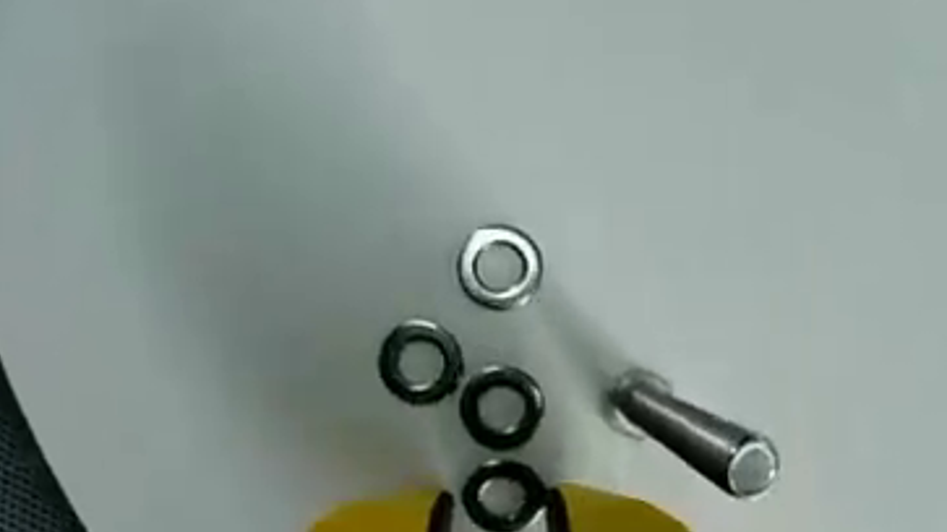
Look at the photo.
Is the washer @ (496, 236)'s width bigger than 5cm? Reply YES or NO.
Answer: NO
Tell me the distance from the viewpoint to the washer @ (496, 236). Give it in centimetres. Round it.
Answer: 13cm
